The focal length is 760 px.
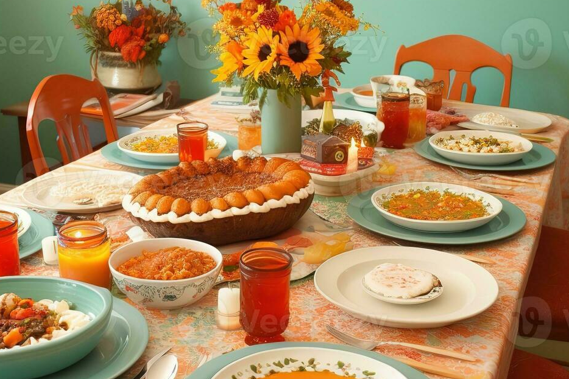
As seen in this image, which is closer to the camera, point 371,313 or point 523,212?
point 371,313

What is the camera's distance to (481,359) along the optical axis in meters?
1.11

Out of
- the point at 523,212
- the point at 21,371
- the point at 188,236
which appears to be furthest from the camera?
the point at 523,212

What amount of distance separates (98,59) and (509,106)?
1838mm

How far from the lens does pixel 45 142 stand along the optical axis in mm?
4025

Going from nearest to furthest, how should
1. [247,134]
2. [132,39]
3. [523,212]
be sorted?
[523,212] → [247,134] → [132,39]

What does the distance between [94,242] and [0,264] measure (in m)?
0.18

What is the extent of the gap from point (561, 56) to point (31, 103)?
2147 millimetres

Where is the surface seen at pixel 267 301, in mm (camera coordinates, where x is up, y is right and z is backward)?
(-164, -26, -1111)

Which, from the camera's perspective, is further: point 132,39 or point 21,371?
point 132,39

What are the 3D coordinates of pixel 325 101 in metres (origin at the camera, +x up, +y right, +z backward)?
(0.23, 0.10, -1.98)

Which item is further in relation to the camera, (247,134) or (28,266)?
(247,134)

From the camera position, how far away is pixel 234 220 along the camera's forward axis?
1.44 meters

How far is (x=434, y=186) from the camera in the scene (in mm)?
1780

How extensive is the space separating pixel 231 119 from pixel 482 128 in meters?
0.79

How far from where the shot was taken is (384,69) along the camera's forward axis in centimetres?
345

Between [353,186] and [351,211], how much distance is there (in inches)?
7.3

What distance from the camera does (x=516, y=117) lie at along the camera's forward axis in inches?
100

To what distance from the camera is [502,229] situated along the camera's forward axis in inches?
62.6

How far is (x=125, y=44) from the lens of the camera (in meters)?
3.32

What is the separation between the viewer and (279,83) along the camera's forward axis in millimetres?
1810

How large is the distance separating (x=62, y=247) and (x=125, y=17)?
7.47 feet

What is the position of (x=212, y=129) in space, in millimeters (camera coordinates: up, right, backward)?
(184, -221, -2319)
